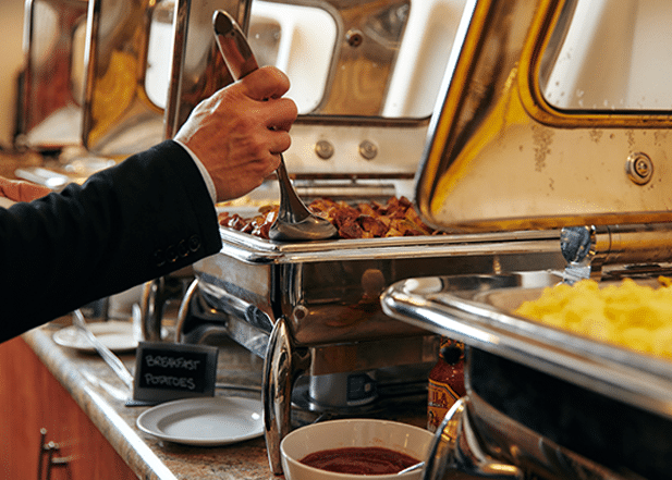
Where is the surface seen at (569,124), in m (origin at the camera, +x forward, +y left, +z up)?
(0.80, -0.26, 0.13)

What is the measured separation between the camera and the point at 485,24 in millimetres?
725

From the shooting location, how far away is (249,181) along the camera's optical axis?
2.99ft

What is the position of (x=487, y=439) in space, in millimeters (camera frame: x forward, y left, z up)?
(553, -118, -155)

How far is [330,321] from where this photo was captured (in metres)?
0.97

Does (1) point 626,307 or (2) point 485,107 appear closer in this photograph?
(1) point 626,307

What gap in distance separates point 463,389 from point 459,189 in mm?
303

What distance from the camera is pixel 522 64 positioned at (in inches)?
30.3

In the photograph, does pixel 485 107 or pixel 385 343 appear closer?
pixel 485 107

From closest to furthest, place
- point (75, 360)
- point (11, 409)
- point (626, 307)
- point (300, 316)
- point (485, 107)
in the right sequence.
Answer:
1. point (626, 307)
2. point (485, 107)
3. point (300, 316)
4. point (75, 360)
5. point (11, 409)

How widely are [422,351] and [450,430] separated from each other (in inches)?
20.0

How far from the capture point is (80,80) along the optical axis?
3975 mm

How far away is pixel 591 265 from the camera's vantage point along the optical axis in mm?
742

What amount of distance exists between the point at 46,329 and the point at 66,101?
2386mm

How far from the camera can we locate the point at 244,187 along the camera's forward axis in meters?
0.90

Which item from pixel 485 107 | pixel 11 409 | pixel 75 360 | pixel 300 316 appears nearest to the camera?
pixel 485 107

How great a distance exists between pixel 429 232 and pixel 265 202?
0.70 meters

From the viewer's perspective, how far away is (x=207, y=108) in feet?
3.04

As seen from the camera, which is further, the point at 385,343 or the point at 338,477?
the point at 385,343

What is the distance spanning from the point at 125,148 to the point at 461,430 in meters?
1.93

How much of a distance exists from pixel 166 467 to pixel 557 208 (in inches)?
26.1

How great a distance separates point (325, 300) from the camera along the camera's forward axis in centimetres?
95

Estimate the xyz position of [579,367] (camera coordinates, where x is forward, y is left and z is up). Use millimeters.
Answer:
(377, -130, -68)
